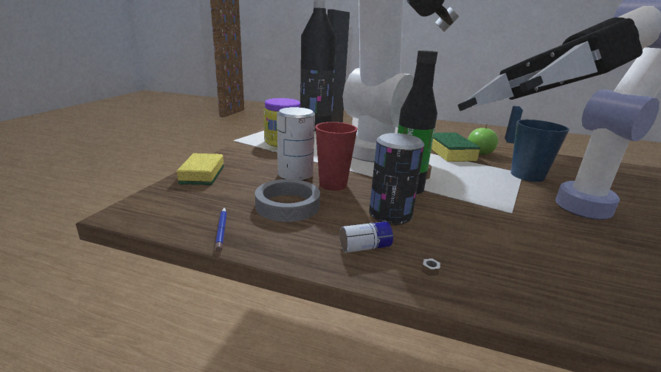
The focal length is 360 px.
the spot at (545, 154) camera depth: 67 cm
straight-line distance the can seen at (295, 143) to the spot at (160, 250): 27 cm
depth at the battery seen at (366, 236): 44 cm
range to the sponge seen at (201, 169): 61 cm
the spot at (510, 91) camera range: 46 cm
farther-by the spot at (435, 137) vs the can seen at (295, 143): 22 cm
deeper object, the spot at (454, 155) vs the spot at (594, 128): The spot at (454, 155)
